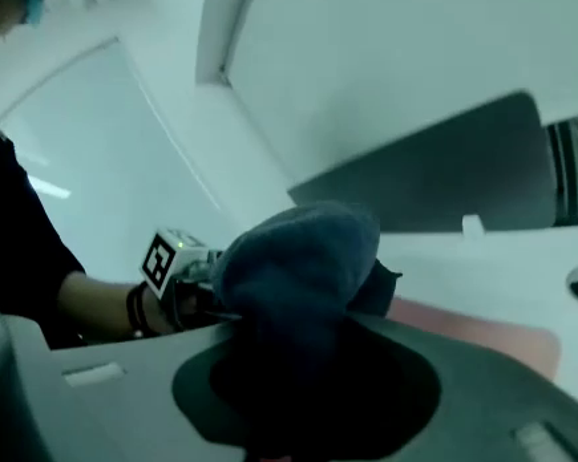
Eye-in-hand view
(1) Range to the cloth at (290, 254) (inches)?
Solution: 3.5 in
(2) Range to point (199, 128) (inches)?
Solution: 37.7 in
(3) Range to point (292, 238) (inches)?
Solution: 3.5 in
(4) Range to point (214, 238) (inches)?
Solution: 38.0 in
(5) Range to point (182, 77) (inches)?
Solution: 36.5 in
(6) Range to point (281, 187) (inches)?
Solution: 41.7 in
